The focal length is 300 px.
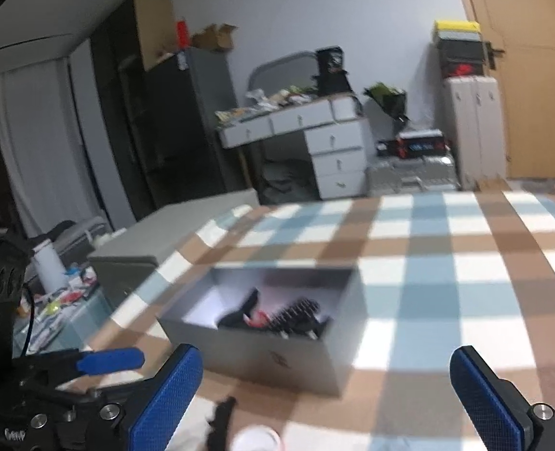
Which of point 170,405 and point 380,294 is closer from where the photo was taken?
point 170,405

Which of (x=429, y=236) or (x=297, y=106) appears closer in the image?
(x=429, y=236)

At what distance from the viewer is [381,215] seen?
511 mm

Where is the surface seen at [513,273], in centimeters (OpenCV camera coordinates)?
(26.2, 4.7, 25.2)

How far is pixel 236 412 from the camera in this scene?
0.689 feet

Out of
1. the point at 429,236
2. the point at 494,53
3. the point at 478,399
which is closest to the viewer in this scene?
the point at 478,399

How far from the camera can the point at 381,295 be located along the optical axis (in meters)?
0.302

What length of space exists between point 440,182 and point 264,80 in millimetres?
1524

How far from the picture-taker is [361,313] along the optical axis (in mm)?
248

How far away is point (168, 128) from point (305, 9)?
137.2cm

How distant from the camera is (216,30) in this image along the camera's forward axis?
2002mm

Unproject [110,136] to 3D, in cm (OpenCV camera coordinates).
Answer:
(-169.7, -92.0, 255.1)

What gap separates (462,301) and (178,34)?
272.1cm

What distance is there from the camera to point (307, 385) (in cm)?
20.5

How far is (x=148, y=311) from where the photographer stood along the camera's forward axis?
1.388 ft

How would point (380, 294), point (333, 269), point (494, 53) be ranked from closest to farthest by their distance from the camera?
point (333, 269), point (380, 294), point (494, 53)

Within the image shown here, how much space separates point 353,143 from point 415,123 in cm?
41.3

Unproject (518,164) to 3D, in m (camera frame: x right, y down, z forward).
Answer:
(1.680, -0.509, 1.588)

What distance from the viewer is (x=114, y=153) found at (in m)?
2.618

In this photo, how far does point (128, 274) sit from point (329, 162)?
4.675ft

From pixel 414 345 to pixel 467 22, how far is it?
1794 millimetres

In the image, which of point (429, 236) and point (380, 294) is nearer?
point (380, 294)

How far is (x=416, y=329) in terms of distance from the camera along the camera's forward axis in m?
0.237
